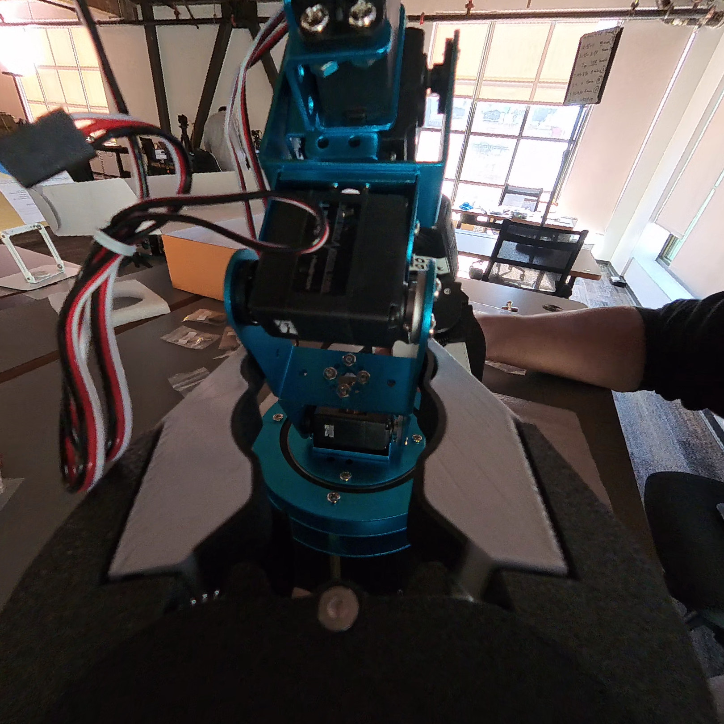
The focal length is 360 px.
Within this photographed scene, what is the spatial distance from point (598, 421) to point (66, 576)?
1.470ft

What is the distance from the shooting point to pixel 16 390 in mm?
332

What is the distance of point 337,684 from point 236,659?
0.044 ft

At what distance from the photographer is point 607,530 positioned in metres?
0.068

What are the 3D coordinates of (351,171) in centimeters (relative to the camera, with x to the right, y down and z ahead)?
(-0.4, -5.6, 10.8)

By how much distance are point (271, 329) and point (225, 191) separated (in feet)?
2.879

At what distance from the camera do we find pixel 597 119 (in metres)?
5.070

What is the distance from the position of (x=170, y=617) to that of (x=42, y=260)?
1.813 metres

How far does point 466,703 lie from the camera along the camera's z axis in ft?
0.139

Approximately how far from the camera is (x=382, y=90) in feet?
0.323

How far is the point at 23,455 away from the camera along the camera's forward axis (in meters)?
0.268

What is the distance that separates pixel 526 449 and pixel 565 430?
330 millimetres

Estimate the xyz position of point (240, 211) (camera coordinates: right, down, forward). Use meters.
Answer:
(-0.277, -0.341, 0.811)

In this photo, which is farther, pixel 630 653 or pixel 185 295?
pixel 185 295

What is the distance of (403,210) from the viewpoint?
0.103 meters

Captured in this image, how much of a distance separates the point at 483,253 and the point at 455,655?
2.559 m

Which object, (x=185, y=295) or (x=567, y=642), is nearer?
(x=567, y=642)

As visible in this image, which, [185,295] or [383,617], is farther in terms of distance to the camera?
[185,295]

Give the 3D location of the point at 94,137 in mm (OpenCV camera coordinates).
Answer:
(-60, -51, 80)

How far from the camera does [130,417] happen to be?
0.094 meters

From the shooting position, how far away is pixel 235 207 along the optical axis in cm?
80.2
